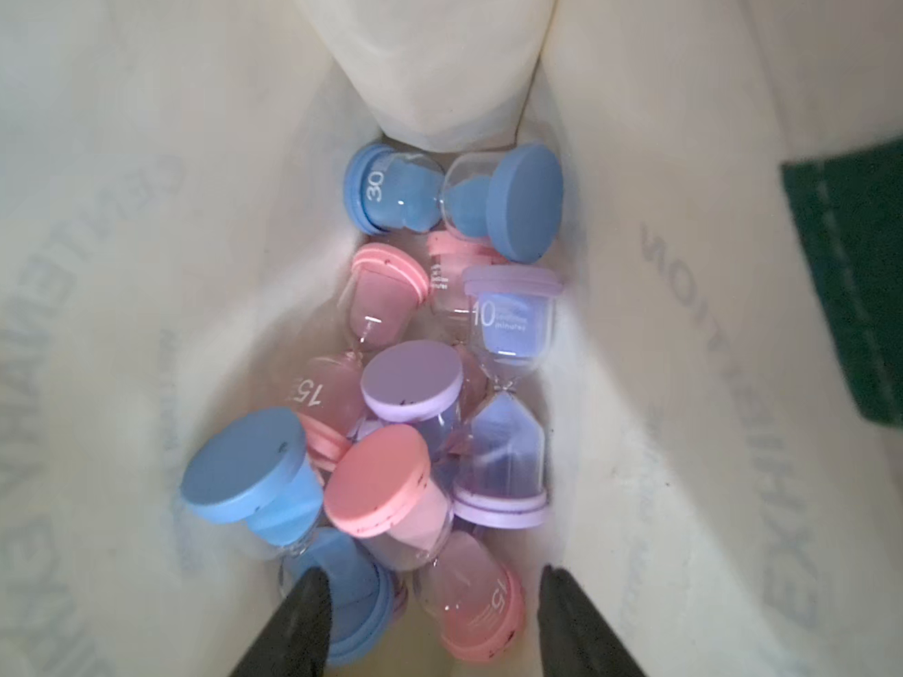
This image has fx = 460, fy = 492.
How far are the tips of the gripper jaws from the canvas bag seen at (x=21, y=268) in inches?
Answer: 4.2 in
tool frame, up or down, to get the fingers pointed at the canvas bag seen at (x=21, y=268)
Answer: up
